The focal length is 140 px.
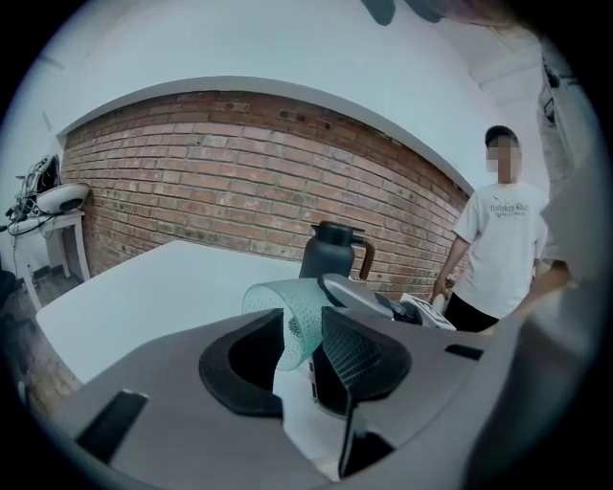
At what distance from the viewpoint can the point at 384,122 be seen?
17.58 inches

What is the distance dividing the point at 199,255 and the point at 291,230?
1.237 feet

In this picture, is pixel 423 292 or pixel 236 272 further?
pixel 423 292

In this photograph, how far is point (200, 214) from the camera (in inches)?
20.98

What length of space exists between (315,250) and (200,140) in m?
0.663

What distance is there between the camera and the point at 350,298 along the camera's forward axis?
0.398 feet

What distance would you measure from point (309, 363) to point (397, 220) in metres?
0.742

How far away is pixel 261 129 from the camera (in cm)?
49.3

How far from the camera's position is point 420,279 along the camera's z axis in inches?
31.81

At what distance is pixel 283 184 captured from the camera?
56.0 cm

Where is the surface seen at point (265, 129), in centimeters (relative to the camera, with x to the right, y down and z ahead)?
(-16.0, -46.1, 49.6)

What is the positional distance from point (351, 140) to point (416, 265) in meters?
0.807

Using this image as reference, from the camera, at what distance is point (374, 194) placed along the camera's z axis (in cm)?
62.4

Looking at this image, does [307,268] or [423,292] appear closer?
[307,268]

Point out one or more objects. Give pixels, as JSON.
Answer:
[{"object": "person", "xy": [502, 249]}]

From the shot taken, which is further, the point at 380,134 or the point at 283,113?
the point at 380,134

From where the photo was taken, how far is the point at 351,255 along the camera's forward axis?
352 mm

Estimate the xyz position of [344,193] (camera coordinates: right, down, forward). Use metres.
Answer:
(0.173, -0.211, 0.605)
